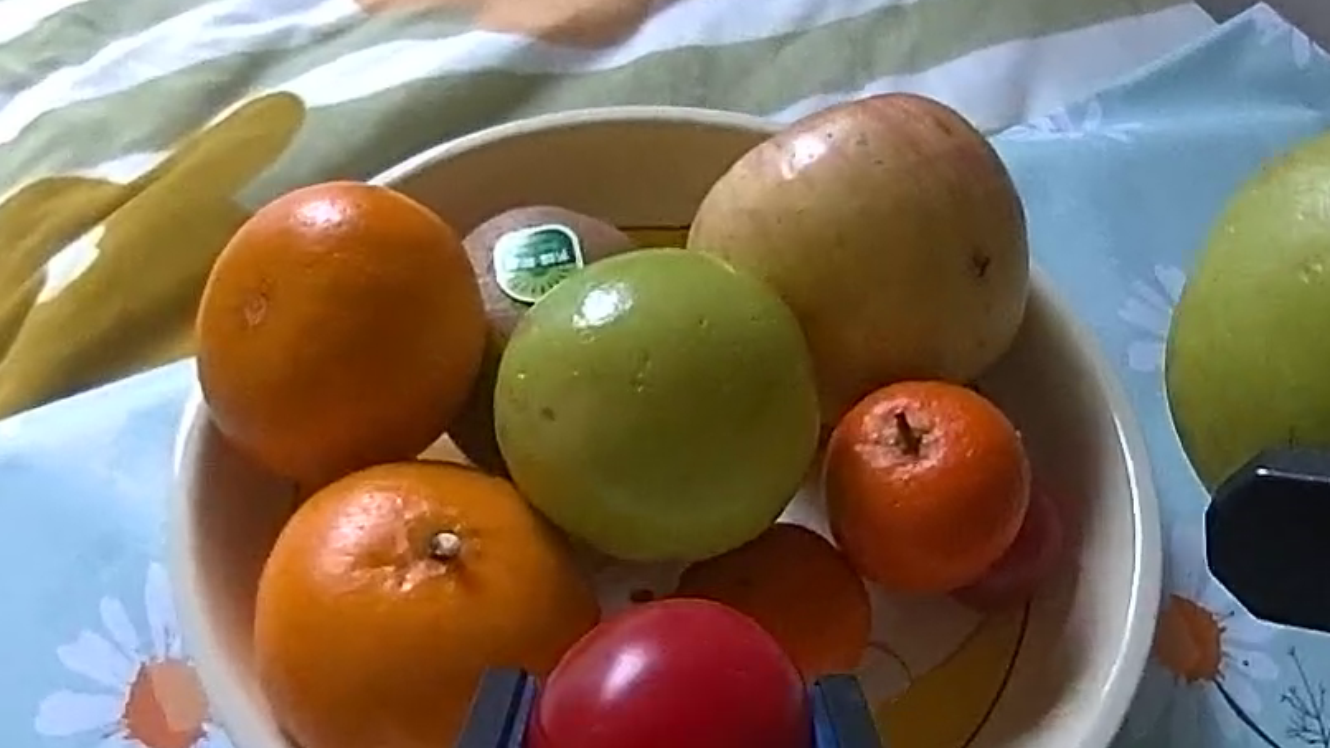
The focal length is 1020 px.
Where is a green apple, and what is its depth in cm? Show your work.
Location: (657, 395)
Edge pixels: (495, 405), (817, 405)
Apparent span = 817 - 495 = 322 px
Actual span ≈ 5.3 cm
Depth = focal length * actual span / apparent span = 1020 * 5.3 / 322 = 16.8 cm
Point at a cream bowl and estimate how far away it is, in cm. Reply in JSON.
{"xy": [1005, 709], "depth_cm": 18.9}
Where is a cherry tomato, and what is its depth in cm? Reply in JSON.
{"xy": [665, 745], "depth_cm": 10.0}
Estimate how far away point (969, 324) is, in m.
0.19
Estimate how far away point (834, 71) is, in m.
0.62
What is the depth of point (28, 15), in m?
0.62
